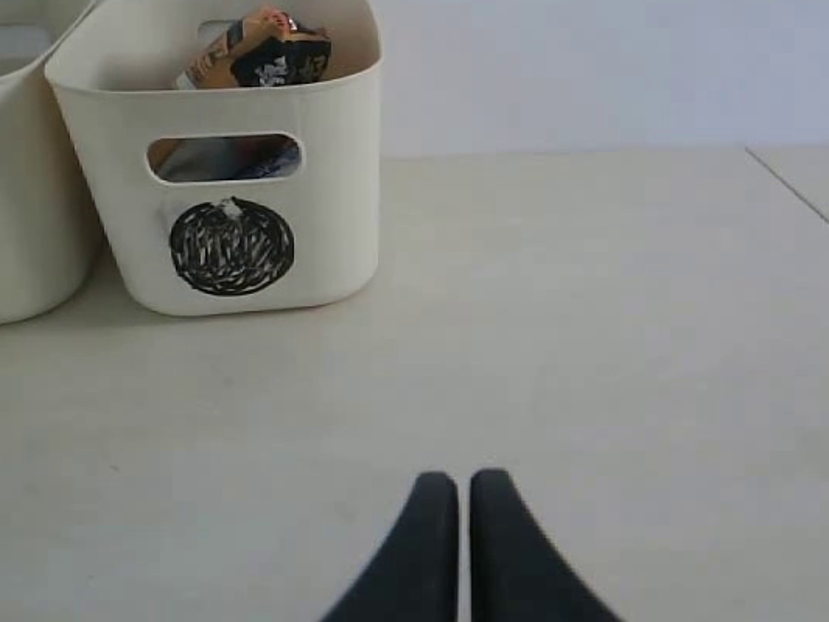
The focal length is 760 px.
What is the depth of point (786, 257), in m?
0.538
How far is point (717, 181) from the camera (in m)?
0.639
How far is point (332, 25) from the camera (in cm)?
57.7
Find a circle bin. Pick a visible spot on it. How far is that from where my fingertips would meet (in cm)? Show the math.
Where the fingertips would meet: pixel (465, 524), depth ≈ 12.0 cm
Circle bin: pixel (114, 72), depth ≈ 51.0 cm
Forward = object depth - fingertip depth = 51.0 - 12.0 = 39.0 cm
Right of the fingertips ≈ -23.4 cm
Down from the fingertips ≈ -19.6 cm
Distance = √(forward² + right² + down²) = √(39.0² + (-23.4)² + (-19.6)²) = 49.5 cm
